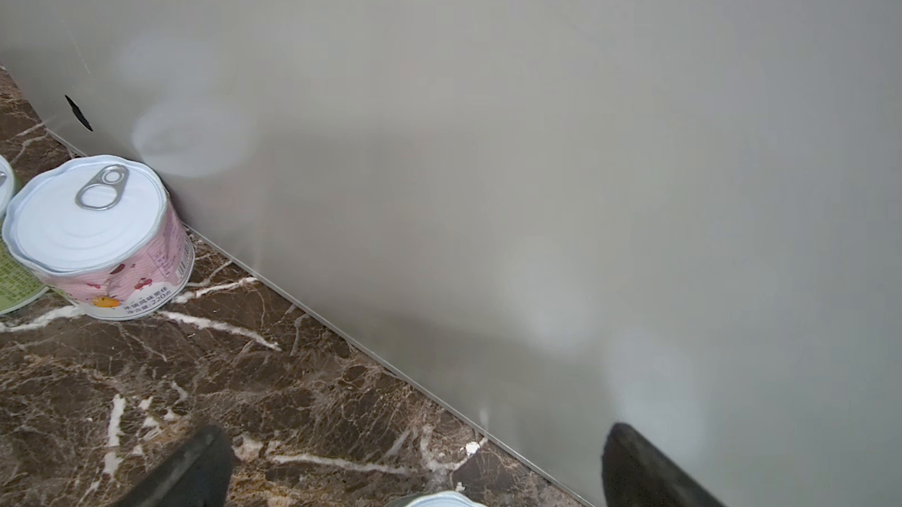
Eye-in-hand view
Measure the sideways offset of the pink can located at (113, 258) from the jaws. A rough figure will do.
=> Left: 16 cm.
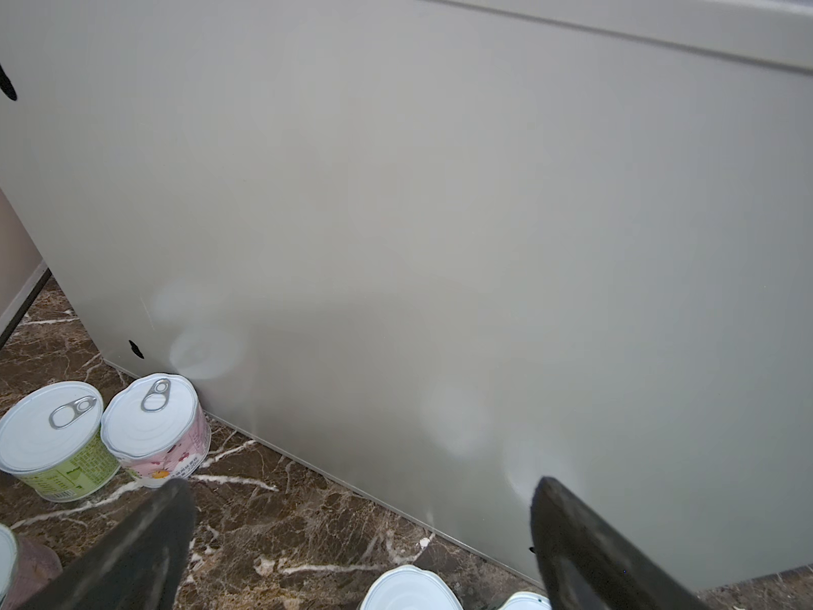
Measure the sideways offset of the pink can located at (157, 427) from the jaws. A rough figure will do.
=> Left: 17 cm.
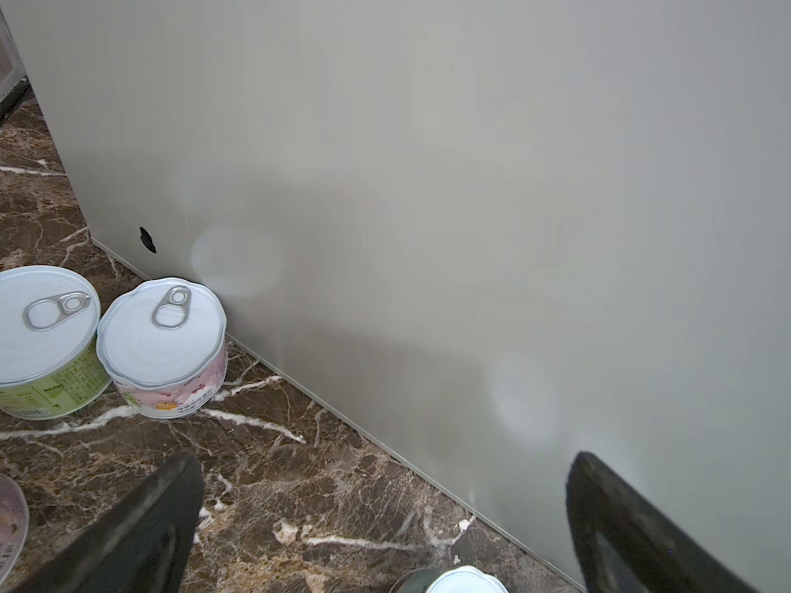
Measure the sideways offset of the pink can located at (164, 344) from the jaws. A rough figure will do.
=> Left: 14 cm.
